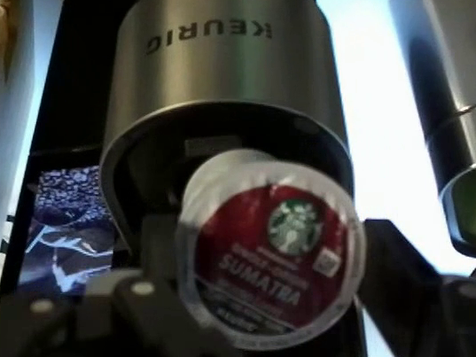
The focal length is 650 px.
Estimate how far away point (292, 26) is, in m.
0.291
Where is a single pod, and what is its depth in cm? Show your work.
Location: (271, 277)
Opposite edges: (176, 229), (359, 282)
Span in the image = √((359 − 176)² + (282 − 229)²) = 191 px
True span ≈ 4.5 cm
Distance = focal length × true span ÷ span in the image = 650 × 4.5 ÷ 191 = 15.3 cm
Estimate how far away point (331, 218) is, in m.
0.150
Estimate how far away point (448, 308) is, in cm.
11.9
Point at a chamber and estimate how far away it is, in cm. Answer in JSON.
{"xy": [151, 175], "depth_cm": 30.7}
